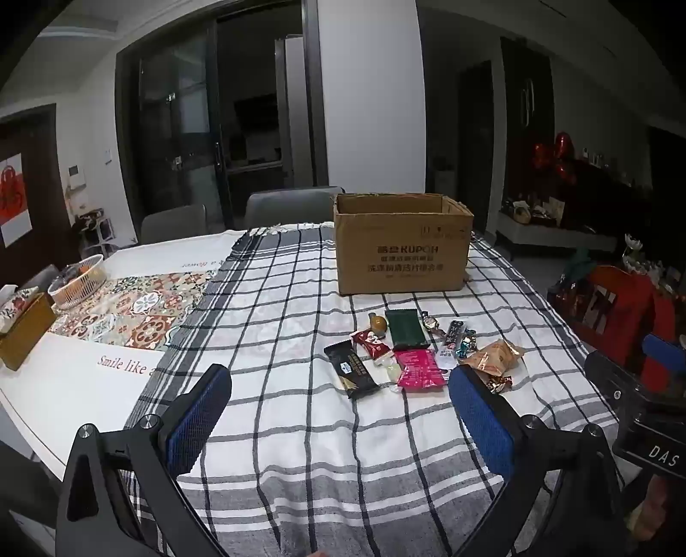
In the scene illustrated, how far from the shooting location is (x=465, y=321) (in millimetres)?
380

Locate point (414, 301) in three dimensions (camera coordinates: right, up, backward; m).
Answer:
(0.130, -0.017, -0.447)

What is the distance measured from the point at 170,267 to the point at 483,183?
10.180ft

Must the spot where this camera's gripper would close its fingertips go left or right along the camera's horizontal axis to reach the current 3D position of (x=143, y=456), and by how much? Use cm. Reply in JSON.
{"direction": "left", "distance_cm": 5.3}

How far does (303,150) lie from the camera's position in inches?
58.72

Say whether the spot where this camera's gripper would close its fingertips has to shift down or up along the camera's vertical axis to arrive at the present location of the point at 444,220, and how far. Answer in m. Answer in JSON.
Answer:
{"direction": "up", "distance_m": 0.149}

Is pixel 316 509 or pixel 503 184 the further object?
pixel 503 184

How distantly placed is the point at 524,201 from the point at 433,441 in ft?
8.41

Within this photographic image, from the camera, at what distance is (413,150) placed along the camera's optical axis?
53.71 inches

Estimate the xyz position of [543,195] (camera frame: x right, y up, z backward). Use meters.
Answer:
(2.135, 1.009, -2.007)

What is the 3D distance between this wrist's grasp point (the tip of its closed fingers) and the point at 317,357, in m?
0.22

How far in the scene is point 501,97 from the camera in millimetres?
1684

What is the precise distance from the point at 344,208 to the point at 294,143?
131.3 centimetres

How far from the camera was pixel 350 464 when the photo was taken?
0.716 ft

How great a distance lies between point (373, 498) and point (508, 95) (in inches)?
115.33

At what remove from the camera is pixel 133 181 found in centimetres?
143.6

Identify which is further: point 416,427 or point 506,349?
point 506,349

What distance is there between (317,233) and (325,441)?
618 millimetres

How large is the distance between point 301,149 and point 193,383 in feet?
5.18

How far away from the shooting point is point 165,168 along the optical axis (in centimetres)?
146.8

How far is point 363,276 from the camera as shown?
0.45 meters

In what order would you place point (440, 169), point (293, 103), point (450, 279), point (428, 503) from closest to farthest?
point (428, 503), point (450, 279), point (293, 103), point (440, 169)

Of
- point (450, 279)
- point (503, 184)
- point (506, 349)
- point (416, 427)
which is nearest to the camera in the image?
point (416, 427)

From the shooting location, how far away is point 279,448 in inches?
9.28

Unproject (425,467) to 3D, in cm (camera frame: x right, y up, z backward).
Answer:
(8.4, -17.3, -20.7)

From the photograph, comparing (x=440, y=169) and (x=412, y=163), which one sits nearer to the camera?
(x=412, y=163)

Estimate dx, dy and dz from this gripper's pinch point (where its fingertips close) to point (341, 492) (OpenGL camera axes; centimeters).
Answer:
(0.2, -15.1, -6.1)
